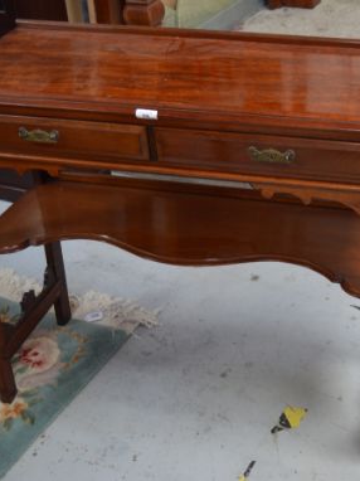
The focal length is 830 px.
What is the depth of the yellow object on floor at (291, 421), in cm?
220.9
